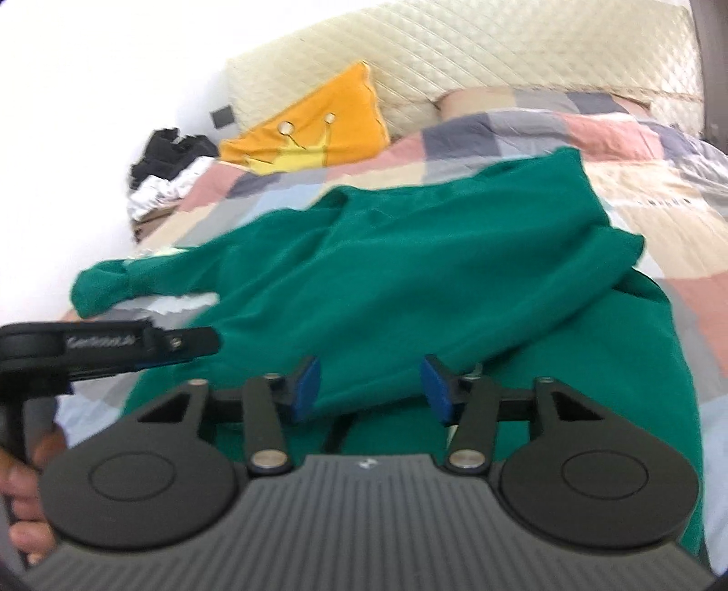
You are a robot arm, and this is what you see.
**Question:** Does the spot at pixel (238, 213) fall at a range of less than 43 centimeters from the camera?
**Answer:** No

**Question:** I need to know which is nearer the camera, the spot at pixel (326, 514) or the patchwork quilt at (614, 137).
**Answer:** The spot at pixel (326, 514)

**Question:** How far is the spot at pixel (179, 29) from me, looking through this camera? Measure in cm.
**Answer:** 104.8 centimeters

